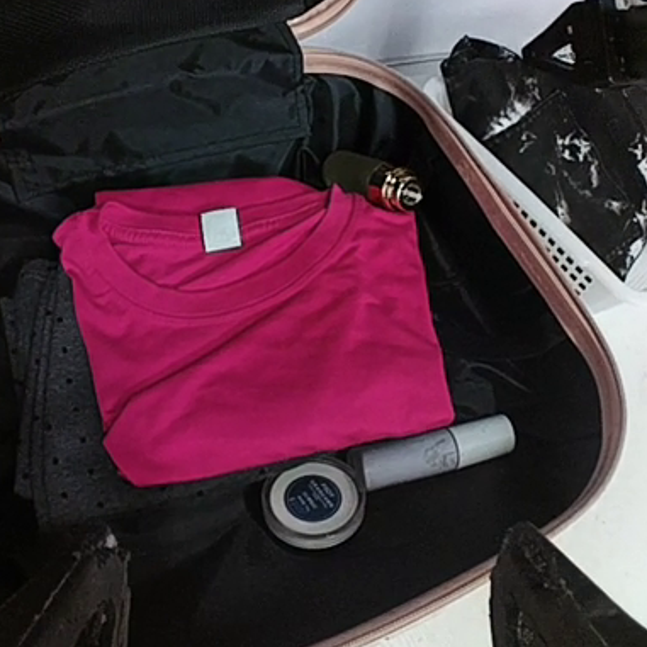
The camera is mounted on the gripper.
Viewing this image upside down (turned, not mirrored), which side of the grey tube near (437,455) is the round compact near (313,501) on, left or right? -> right
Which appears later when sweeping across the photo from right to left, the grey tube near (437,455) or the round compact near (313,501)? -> the round compact
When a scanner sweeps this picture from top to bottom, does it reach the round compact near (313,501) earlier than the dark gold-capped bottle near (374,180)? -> no
